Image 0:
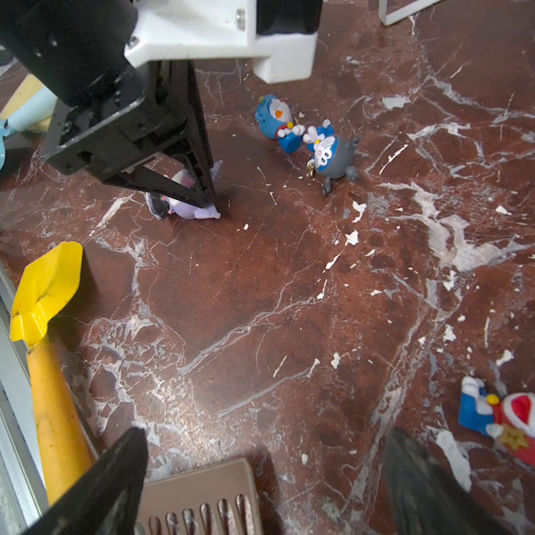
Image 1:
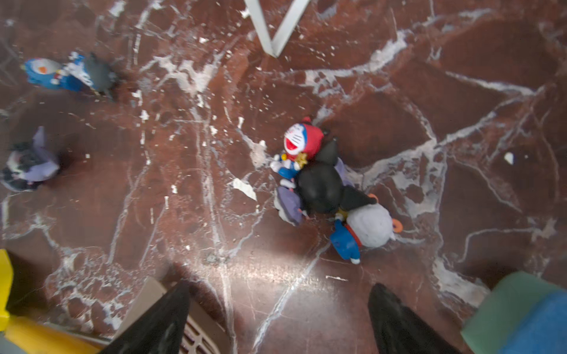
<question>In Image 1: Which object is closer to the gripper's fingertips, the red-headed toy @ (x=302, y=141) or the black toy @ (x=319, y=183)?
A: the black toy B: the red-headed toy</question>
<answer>A</answer>
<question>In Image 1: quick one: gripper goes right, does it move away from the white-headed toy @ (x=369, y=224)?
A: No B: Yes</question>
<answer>A</answer>
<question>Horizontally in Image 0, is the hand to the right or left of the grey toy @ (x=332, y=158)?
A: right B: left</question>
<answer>B</answer>
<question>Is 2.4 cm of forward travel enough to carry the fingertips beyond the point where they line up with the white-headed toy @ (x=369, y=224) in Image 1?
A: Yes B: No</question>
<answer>B</answer>
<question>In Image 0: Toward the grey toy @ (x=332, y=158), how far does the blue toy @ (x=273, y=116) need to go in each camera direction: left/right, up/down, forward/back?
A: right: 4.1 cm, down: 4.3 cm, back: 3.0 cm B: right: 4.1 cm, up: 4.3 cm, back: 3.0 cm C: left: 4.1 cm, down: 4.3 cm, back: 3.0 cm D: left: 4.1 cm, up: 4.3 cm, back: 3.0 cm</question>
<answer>A</answer>
